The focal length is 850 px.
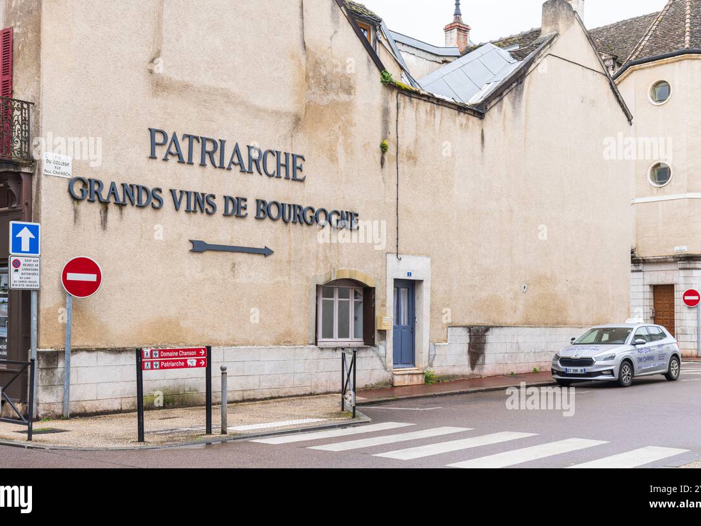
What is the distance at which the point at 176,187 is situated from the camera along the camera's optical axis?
15574mm

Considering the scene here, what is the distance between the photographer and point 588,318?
2623 centimetres

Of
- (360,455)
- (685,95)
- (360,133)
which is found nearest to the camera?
(360,455)

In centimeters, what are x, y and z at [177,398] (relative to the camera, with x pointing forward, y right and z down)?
(1537, -312, 244)

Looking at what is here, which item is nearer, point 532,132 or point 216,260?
point 216,260

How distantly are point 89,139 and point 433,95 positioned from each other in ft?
31.7

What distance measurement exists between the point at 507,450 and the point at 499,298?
1275 centimetres

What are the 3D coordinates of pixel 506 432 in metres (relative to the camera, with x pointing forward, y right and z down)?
(12.12, 2.21, 2.41)

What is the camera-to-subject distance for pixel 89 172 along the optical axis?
14.2 meters

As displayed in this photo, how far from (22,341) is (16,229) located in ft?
6.71

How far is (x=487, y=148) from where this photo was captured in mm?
22637

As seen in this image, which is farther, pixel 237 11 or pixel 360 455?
pixel 237 11

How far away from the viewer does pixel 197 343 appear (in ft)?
51.6

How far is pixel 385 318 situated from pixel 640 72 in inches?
845

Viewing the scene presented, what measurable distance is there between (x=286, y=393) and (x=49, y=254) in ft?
18.7

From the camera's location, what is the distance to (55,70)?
45.4 feet

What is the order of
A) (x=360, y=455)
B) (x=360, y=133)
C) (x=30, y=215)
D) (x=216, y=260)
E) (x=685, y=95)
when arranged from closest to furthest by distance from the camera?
(x=360, y=455), (x=30, y=215), (x=216, y=260), (x=360, y=133), (x=685, y=95)

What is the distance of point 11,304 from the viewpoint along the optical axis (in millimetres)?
13842

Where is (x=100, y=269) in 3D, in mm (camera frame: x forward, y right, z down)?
(14208, -4163, 107)

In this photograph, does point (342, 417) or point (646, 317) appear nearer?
point (342, 417)

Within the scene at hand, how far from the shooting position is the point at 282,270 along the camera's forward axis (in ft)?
57.0

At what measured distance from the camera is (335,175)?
18641 mm

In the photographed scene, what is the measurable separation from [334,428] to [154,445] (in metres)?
2.99
